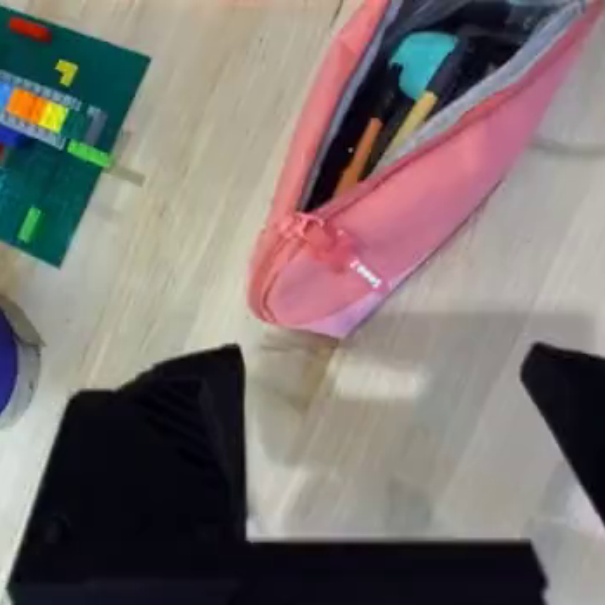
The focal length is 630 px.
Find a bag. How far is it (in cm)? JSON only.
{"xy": [340, 250], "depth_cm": 30.3}
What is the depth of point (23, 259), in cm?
45.6
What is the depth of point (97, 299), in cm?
43.7
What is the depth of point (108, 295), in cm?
43.5
